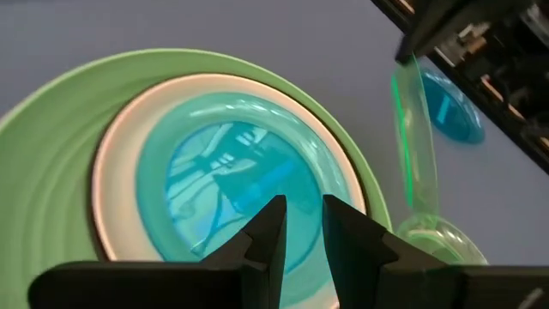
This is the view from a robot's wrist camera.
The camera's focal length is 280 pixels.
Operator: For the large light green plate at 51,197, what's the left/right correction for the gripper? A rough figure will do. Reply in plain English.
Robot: Looks like 136 mm to the left.
